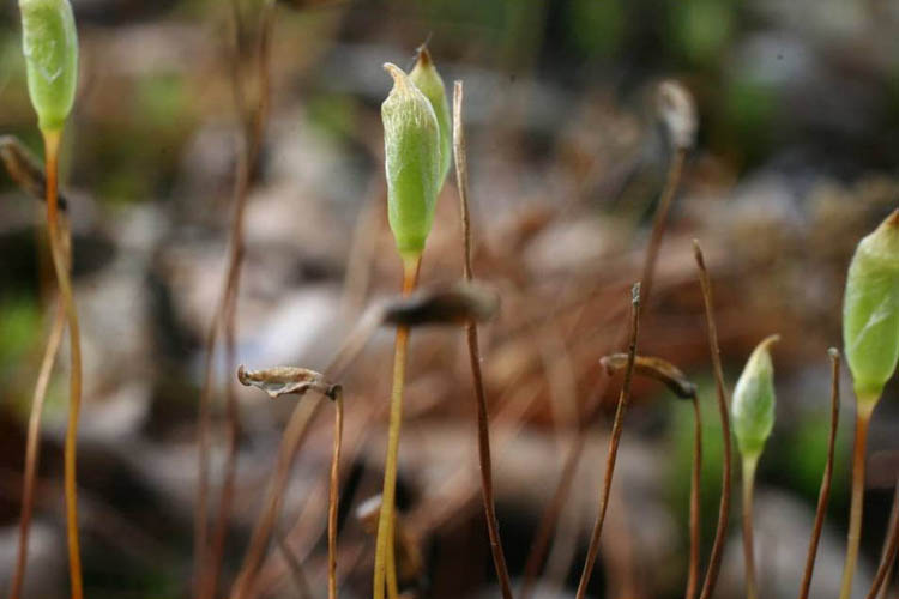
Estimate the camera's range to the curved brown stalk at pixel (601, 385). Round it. ~6cm
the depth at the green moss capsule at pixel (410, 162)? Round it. ~4cm
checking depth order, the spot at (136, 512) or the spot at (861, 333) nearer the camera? The spot at (861, 333)
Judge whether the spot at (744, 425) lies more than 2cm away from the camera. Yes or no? Yes
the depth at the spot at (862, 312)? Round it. ~4cm
